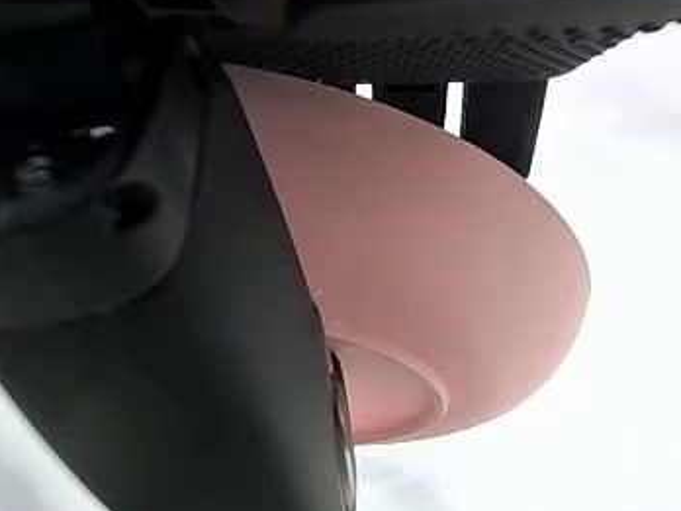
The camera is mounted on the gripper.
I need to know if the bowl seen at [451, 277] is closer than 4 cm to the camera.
no
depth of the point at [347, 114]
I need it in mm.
82 mm
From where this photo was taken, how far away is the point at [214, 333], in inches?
2.3 in
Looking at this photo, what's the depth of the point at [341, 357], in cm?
11.2 cm
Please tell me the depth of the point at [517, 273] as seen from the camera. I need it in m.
0.094 m
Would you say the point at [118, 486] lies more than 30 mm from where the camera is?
yes
